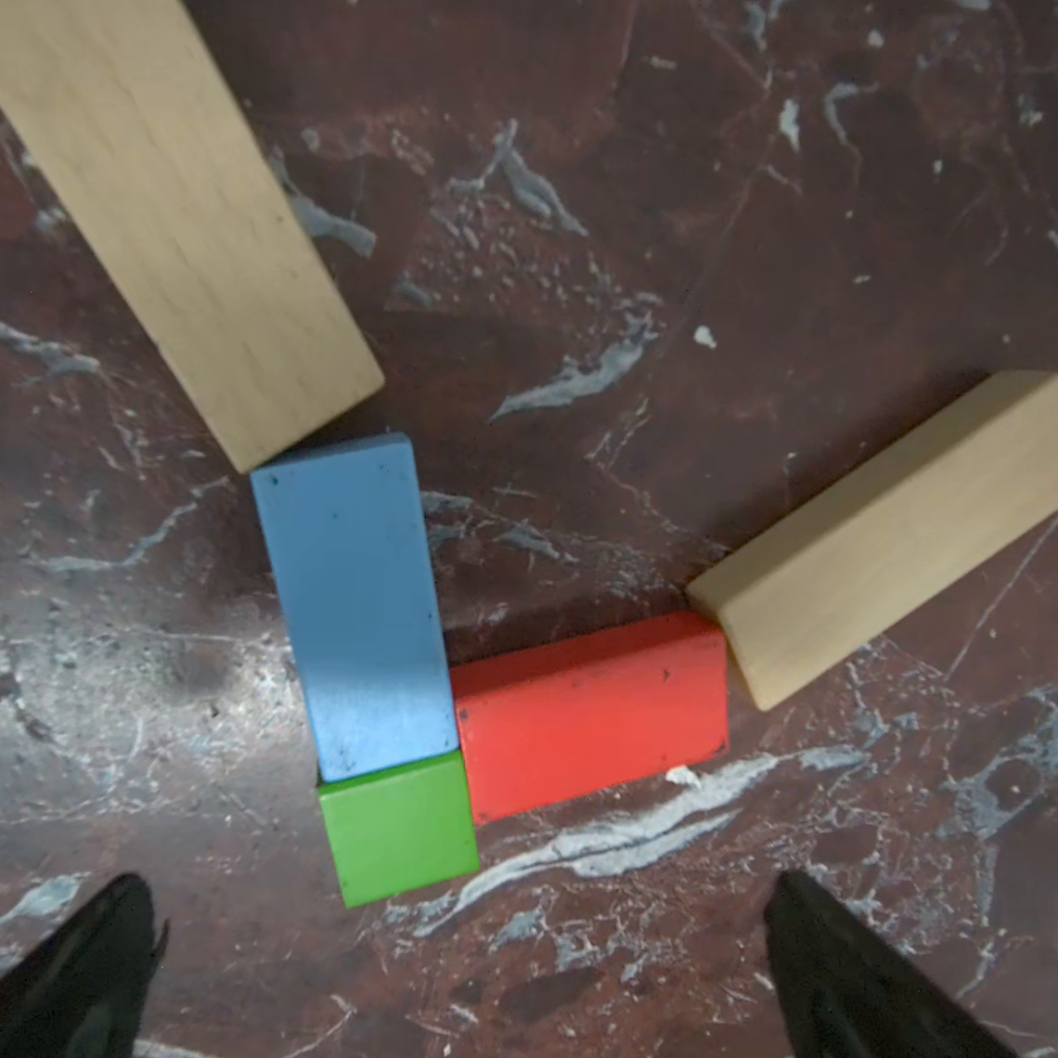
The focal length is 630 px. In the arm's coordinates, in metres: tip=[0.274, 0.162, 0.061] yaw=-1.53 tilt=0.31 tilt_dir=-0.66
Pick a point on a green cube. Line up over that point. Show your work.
Green cube: pixel (394, 814)
Where the gripper would land: (427, 768)
Offset right in the image: about -0.006 m
Offset up in the image: about -0.009 m
Image right, in the arm's axes = (cos(yaw), sin(yaw)) = (cos(-1.53), sin(-1.53)) = (0.041, -0.999)
Image up, in the arm's axes = (-sin(yaw), cos(yaw)) = (0.999, 0.041)
Move = offset right * image right + offset up * image up = -0.006 * (0.041, -0.999) + (-0.009) * (0.999, 0.041) = (-0.009, 0.006) m
New position = tip + move = (0.274, 0.162) + (-0.009, 0.006) = (0.265, 0.168) m
Distance to move = sqrt((-0.009)^2 + 0.006^2) = 0.011 m
Lined up before moving (within 0.02 m)? 0.011 < 0.02, so yes
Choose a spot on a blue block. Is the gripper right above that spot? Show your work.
Blue block: pixel (339, 500)
Where the gripper would land: (427, 768)
Offset right in the image: about -0.016 m
Offset up in the image: about 0.054 m
Image right, in the arm's axes = (cos(yaw), sin(yaw)) = (cos(-1.53), sin(-1.53)) = (0.041, -0.999)
Image up, in the arm's axes = (-sin(yaw), cos(yaw)) = (0.999, 0.041)
Move = offset right * image right + offset up * image up = -0.016 * (0.041, -0.999) + 0.054 * (0.999, 0.041) = (0.053, 0.018) m
New position = tip + move = (0.274, 0.162) + (0.053, 0.018) = (0.327, 0.180) m
Distance to move = sqrt(0.053^2 + 0.018^2) = 0.056 m
Lined up (within 0.02 m)? 0.056 >= 0.02, so no
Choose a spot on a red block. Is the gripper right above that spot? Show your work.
Red block: pixel (587, 713)
Where the gripper would land: (427, 768)
Offset right in the image: about 0.034 m
Offset up in the image: about 0.009 m
Image right, in the arm's axes = (cos(yaw), sin(yaw)) = (cos(-1.53), sin(-1.53)) = (0.041, -0.999)
Image up, in the arm's axes = (-sin(yaw), cos(yaw)) = (0.999, 0.041)
Move = offset right * image right + offset up * image up = 0.034 * (0.041, -0.999) + 0.009 * (0.999, 0.041) = (0.010, -0.034) m
New position = tip + move = (0.274, 0.162) + (0.010, -0.034) = (0.284, 0.128) m
Distance to move = sqrt(0.010^2 + (-0.034)^2) = 0.035 m
Lined up (within 0.02 m)? 0.035 >= 0.02, so no
